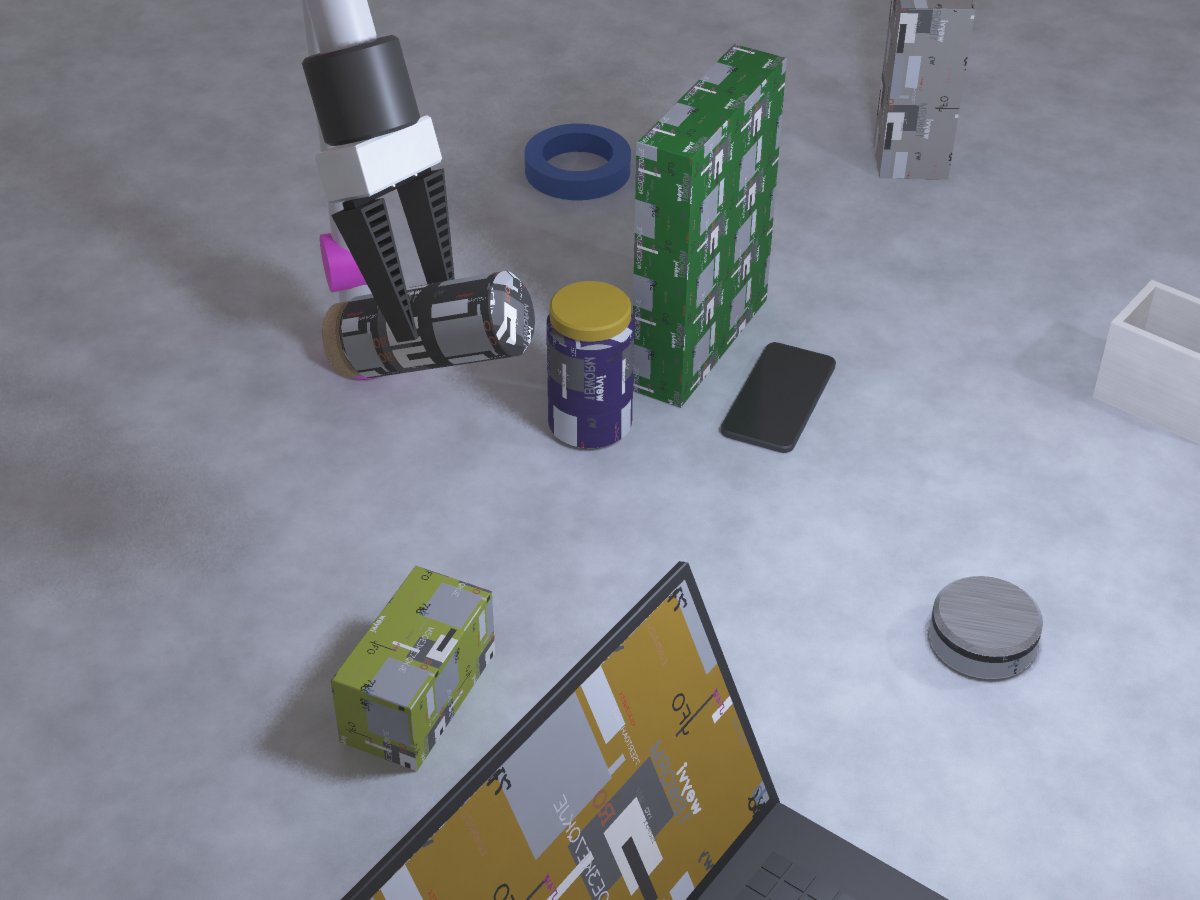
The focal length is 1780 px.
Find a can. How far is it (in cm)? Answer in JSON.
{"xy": [985, 627], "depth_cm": 137.7}
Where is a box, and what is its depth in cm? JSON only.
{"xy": [414, 667], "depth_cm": 129.5}
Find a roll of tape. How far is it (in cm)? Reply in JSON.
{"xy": [577, 180], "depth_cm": 186.0}
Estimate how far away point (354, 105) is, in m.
1.194
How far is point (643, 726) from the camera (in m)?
1.168
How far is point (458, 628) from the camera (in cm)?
132.4
